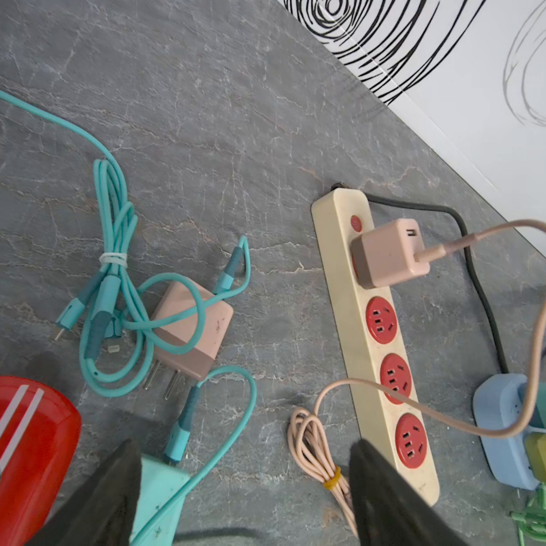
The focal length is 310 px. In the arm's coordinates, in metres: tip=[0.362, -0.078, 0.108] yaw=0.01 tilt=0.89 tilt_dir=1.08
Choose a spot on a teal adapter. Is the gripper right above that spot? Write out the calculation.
Teal adapter: at (161, 487)
Spot straight below the gripper: (157, 413)
Gap right in the image ≈ -0.003 m
Gap up in the image ≈ -0.029 m
Image right, in the arm's axes = (cos(yaw), sin(yaw)) = (cos(0.01), sin(0.01)) = (1.000, 0.010)
Image up, in the arm's axes = (-sin(yaw), cos(yaw)) = (-0.010, 1.000)
Move = gap right × image right + gap up × image up = -0.003 × (1.000, 0.010) + (-0.029) × (-0.010, 1.000) = (-0.003, -0.029) m
Target = tip + move = (0.362, -0.078) + (-0.003, -0.029) = (0.359, -0.107) m
Length of the move = √((-0.003)² + (-0.029)²) = 0.029 m
Lined up (within 0.02 m)? 0.029 ≥ 0.02, so no
